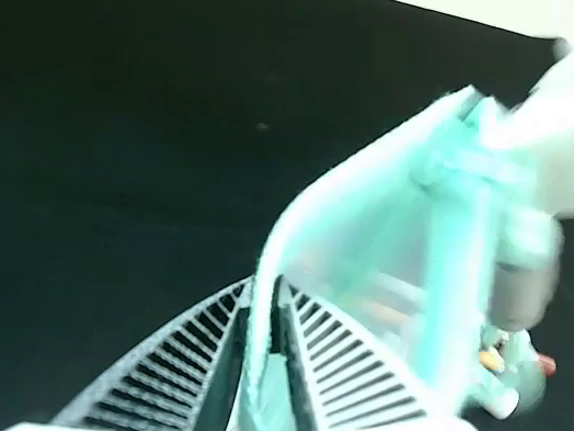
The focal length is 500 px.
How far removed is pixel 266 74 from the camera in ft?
1.105

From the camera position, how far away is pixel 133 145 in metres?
0.301

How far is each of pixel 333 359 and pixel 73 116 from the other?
0.254 m

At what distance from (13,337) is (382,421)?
0.234m

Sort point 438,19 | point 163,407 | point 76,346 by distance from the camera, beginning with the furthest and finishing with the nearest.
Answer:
point 438,19, point 76,346, point 163,407

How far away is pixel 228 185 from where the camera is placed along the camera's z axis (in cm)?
30.8

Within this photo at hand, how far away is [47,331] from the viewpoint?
26.1 cm

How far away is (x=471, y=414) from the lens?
1.006ft

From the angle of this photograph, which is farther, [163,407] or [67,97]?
[67,97]

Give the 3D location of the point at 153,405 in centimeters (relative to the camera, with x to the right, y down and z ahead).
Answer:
(-2.3, 3.3, 8.9)

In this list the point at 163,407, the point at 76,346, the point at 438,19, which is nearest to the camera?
the point at 163,407

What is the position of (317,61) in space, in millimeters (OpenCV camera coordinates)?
(21, -107, 349)

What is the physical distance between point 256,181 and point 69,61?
5.30 inches

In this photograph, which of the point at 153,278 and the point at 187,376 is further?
the point at 153,278

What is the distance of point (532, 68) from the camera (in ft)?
1.329

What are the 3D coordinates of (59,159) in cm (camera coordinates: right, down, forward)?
(-13.0, -3.2, 28.8)

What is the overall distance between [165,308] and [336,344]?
7.50 inches

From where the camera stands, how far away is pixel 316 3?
366 millimetres

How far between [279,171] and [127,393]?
24.0 centimetres

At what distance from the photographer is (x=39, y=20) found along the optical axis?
1.016ft

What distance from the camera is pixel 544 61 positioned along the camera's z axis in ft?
1.349

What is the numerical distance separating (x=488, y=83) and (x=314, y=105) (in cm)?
14.8

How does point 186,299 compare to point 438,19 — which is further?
point 438,19
